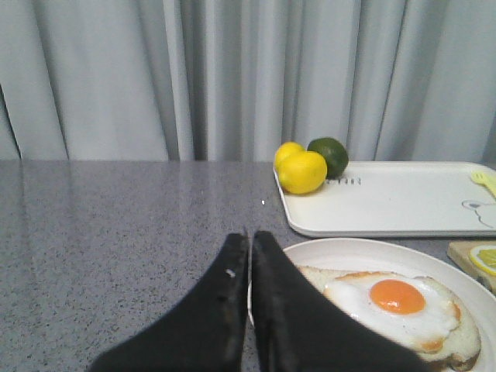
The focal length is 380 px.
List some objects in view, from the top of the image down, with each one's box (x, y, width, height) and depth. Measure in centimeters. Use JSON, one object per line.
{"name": "yellow lemon", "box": [274, 142, 31, 29], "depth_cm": 62.5}
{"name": "yellow lemon", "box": [278, 150, 49, 45], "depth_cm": 54.5}
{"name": "white tray", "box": [274, 161, 222, 76], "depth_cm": 56.0}
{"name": "white plate", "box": [284, 238, 212, 134], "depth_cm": 39.1}
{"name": "wooden cutting board", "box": [447, 240, 49, 54], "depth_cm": 40.1}
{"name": "bread slice", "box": [297, 266, 184, 105], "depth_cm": 26.8}
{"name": "fried egg", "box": [324, 272, 136, 81], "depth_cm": 29.1}

